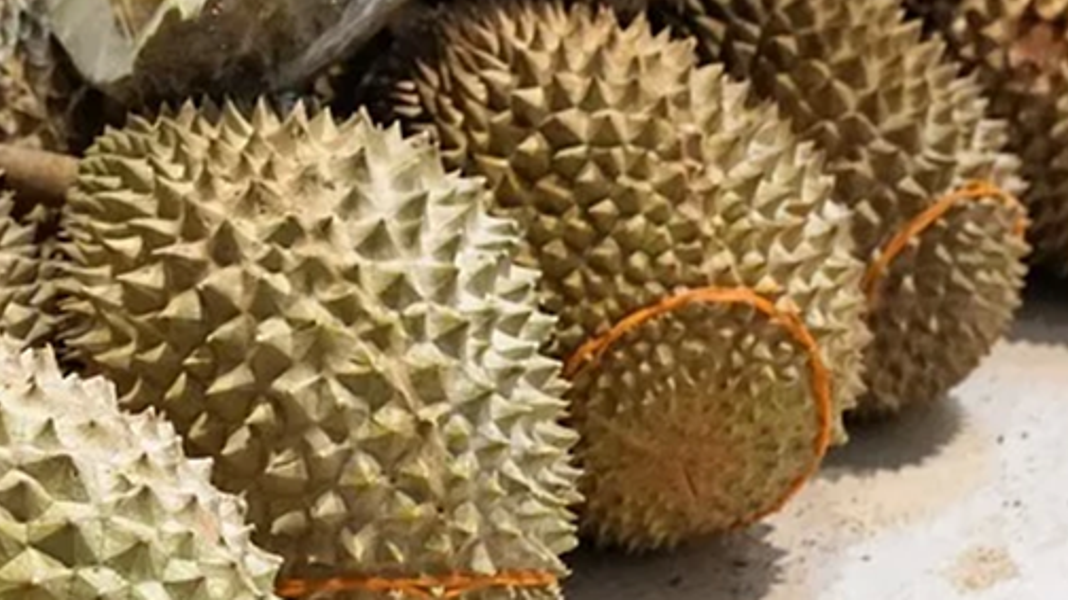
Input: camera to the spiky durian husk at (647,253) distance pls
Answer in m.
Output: 1.593 meters
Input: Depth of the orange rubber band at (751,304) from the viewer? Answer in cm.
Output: 158.6 centimeters
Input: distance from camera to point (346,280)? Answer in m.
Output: 1.450 meters
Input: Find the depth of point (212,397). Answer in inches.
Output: 56.4 inches
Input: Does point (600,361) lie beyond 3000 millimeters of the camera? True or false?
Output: false
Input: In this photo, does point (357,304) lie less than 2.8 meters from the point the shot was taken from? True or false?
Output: true
